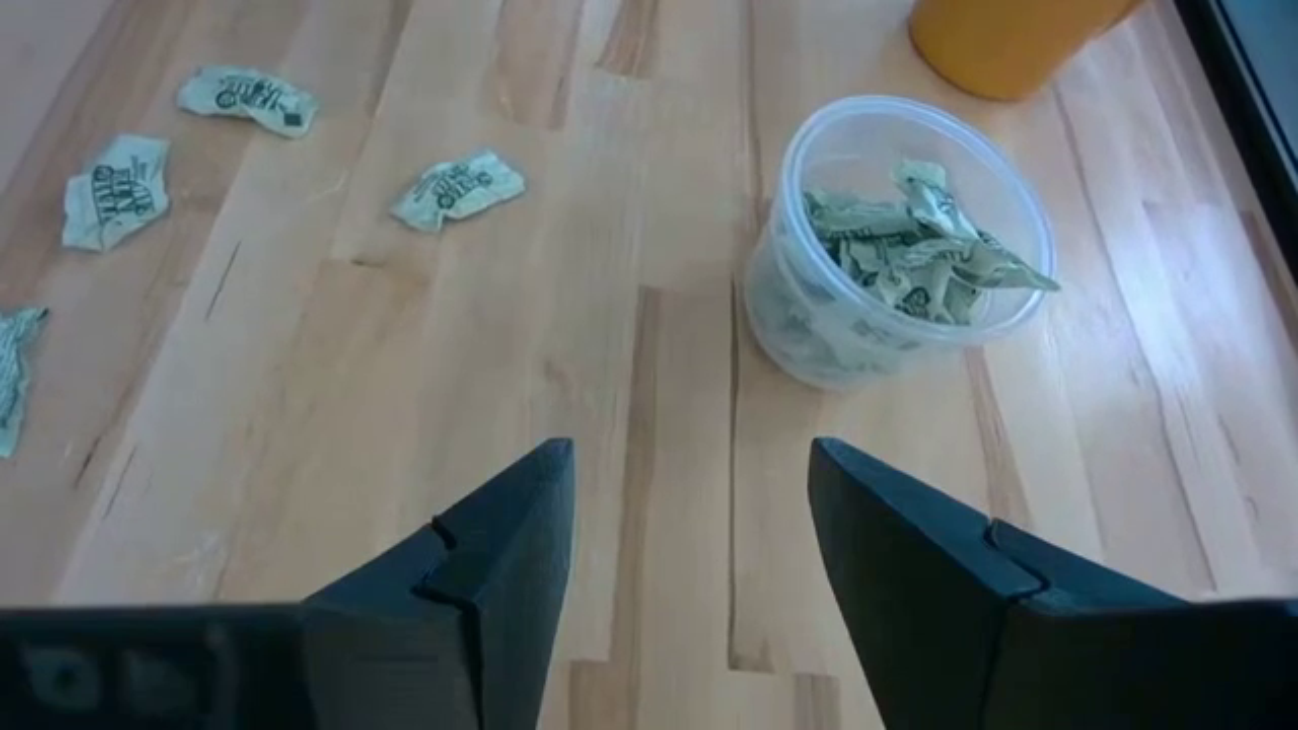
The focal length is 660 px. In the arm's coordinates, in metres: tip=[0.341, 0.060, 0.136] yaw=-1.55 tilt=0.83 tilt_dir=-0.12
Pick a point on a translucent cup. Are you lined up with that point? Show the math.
Translucent cup: pixel (832, 333)
Where the gripper would land if it went straight down: (609, 590)
Offset right in the picture ~ 0.073 m
Offset up in the picture ~ 0.086 m
Picture right, in the arm's axes = (cos(yaw), sin(yaw)) = (cos(-1.55), sin(-1.55)) = (0.021, -1.000)
Picture up, in the arm's axes = (-sin(yaw), cos(yaw)) = (1.000, 0.021)
Move = offset right * picture right + offset up * picture up = 0.073 * (0.021, -1.000) + 0.086 * (1.000, 0.021) = (0.088, -0.071) m
New position = tip + move = (0.341, 0.060) + (0.088, -0.071) = (0.429, -0.011) m
Length of the move = sqrt(0.088**2 + (-0.071)**2) = 0.113 m
Lined up (within 0.02 m)? 0.113 >= 0.02, so no
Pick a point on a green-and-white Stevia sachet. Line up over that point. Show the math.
Green-and-white Stevia sachet: pixel (240, 92)
Where the gripper would land if it went straight down: (609, 590)
Offset right in the picture ~ -0.172 m
Offset up in the picture ~ 0.201 m
Picture right, in the arm's axes = (cos(yaw), sin(yaw)) = (cos(-1.55), sin(-1.55)) = (0.021, -1.000)
Picture up, in the arm's axes = (-sin(yaw), cos(yaw)) = (1.000, 0.021)
Move = offset right * picture right + offset up * picture up = -0.172 * (0.021, -1.000) + 0.201 * (1.000, 0.021) = (0.197, 0.176) m
New position = tip + move = (0.341, 0.060) + (0.197, 0.176) = (0.538, 0.236) m
Length of the move = sqrt(0.197**2 + 0.176**2) = 0.264 m
Lined up before the move (within 0.02 m)? 0.264 >= 0.02, so no
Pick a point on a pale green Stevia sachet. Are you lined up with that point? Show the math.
Pale green Stevia sachet: pixel (467, 185)
Where the gripper would land if it went straight down: (609, 590)
Offset right in the picture ~ -0.071 m
Offset up in the picture ~ 0.168 m
Picture right, in the arm's axes = (cos(yaw), sin(yaw)) = (cos(-1.55), sin(-1.55)) = (0.021, -1.000)
Picture up, in the arm's axes = (-sin(yaw), cos(yaw)) = (1.000, 0.021)
Move = offset right * picture right + offset up * picture up = -0.071 * (0.021, -1.000) + 0.168 * (1.000, 0.021) = (0.167, 0.075) m
New position = tip + move = (0.341, 0.060) + (0.167, 0.075) = (0.508, 0.135) m
Length of the move = sqrt(0.167**2 + 0.075**2) = 0.183 m
Lined up (within 0.02 m)? 0.183 >= 0.02, so no
